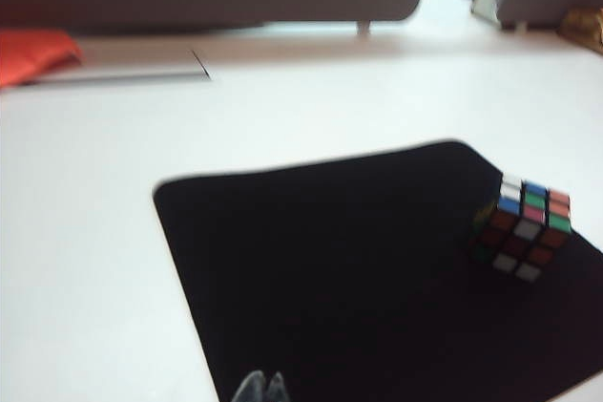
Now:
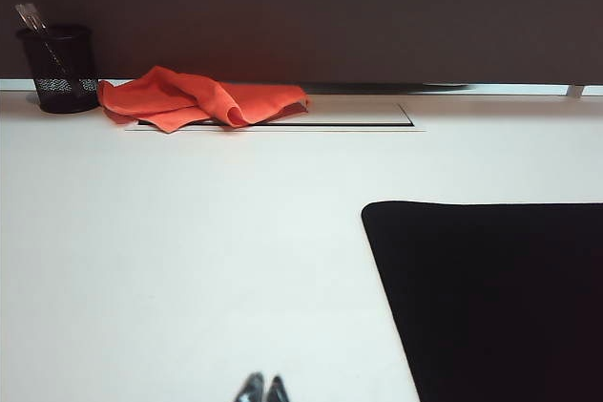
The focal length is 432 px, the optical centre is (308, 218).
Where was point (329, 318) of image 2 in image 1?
[119, 337]
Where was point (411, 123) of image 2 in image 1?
[206, 74]
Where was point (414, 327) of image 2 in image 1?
[213, 325]
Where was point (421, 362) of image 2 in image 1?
[220, 363]
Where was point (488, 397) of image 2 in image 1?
[284, 382]
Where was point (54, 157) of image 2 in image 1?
out of view
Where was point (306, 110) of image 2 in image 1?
[79, 61]
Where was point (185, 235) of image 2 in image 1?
out of view
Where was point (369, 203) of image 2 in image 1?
[162, 183]
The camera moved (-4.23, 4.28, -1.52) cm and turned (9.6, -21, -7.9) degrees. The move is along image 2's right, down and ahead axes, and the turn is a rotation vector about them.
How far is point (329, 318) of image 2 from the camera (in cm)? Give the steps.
In image 1: (119, 337)
Lens distortion: small
With the camera's turn undone = (119, 337) rotated by (-9.6, 21, 7.9) degrees = (264, 388)
Shift in y = 388 - 318 = 70 px
Pixels from centre = 388 - 218 = 170 px
Depth = (focal length · move down - pixels from centre · move ahead) / shift = (432 · 4.28 - 170 · (-1.52)) / 70 = (1848.96 - (-258.4)) / 70 = 2107.36 / 70 = 30.1 cm
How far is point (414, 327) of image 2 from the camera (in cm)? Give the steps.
In image 1: (213, 325)
Lens distortion: small
With the camera's turn undone = (213, 325) rotated by (-9.6, 21, 7.9) degrees = (353, 400)
Shift in y = 400 - 327 = 73 px
Pixels from centre = 400 - 218 = 182 px
Depth = (focal length · move down - pixels from centre · move ahead) / shift = (432 · 4.28 - 182 · (-1.52)) / 73 = (1848.96 - (-276.64)) / 73 = 2125.6 / 73 = 29.1 cm
